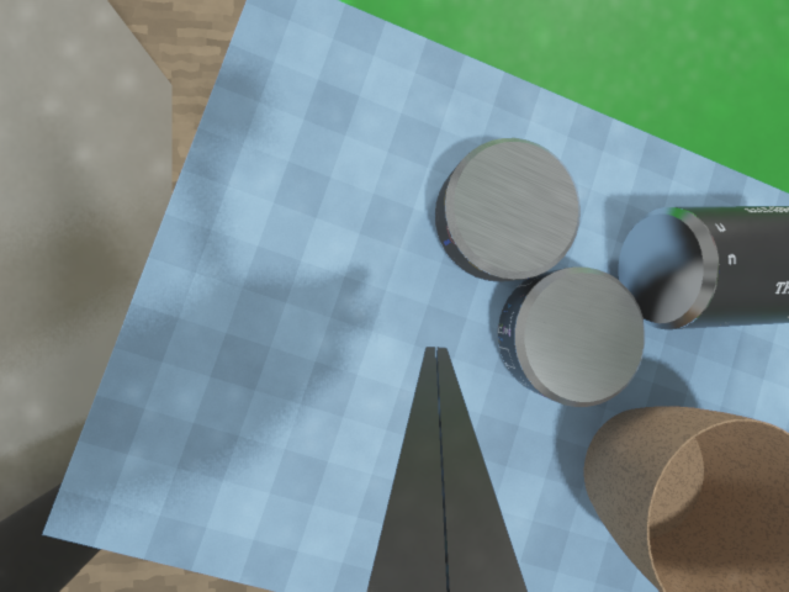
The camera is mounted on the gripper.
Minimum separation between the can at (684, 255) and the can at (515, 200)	1.7 in
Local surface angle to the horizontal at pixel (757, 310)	47°
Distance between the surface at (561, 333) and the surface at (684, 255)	3.1 in
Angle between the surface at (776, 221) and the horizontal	38°
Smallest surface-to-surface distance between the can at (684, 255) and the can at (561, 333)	0.2 in
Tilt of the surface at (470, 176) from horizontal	0°
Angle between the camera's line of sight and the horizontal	82°
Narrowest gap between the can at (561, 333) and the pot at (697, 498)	0.8 in
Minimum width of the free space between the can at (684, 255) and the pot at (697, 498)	1.9 in
